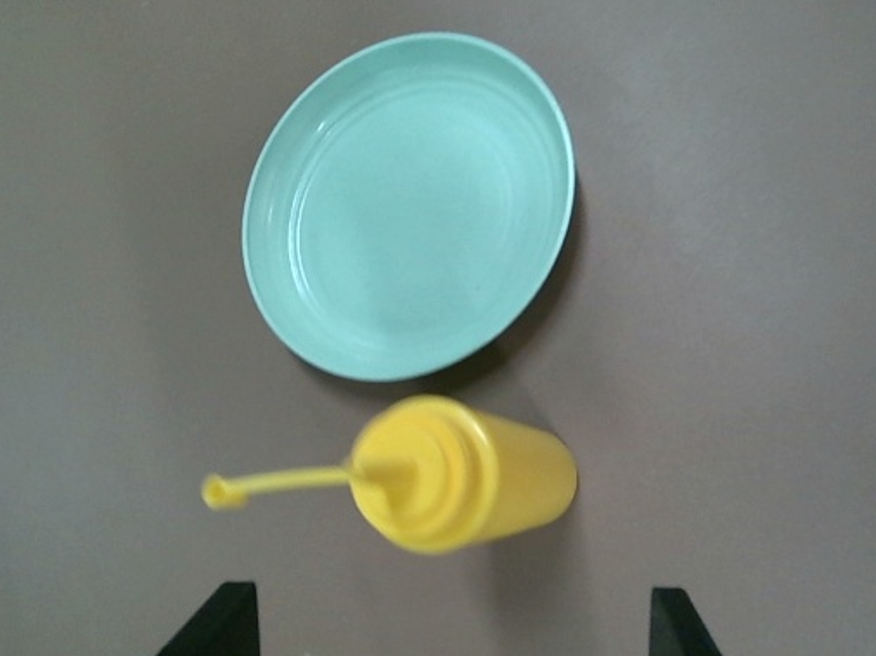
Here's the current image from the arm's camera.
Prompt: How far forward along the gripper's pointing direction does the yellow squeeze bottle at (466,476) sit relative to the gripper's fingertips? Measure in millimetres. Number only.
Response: 36

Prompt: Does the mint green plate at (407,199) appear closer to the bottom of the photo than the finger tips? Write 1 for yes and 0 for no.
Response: 0

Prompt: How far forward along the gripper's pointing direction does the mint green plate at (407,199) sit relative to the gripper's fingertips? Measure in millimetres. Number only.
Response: 237

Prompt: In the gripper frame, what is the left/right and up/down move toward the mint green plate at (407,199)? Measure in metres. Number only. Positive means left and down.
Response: [0.043, -0.124]

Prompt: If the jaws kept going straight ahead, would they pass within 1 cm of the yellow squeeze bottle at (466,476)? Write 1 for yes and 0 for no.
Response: 0

